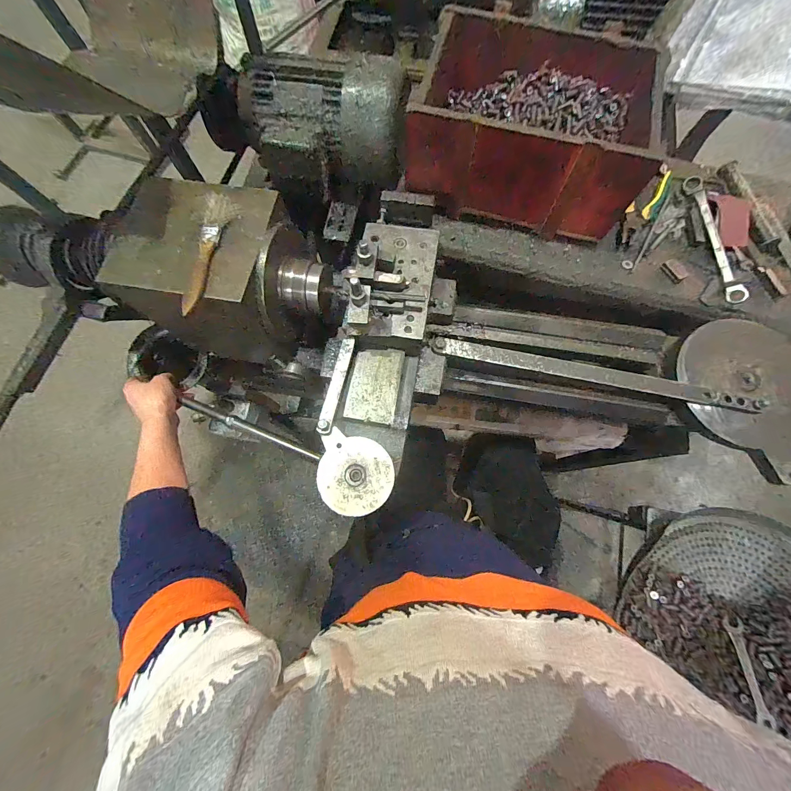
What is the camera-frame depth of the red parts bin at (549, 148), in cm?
55.2
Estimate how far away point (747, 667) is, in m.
0.518
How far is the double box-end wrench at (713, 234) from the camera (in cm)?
57.5
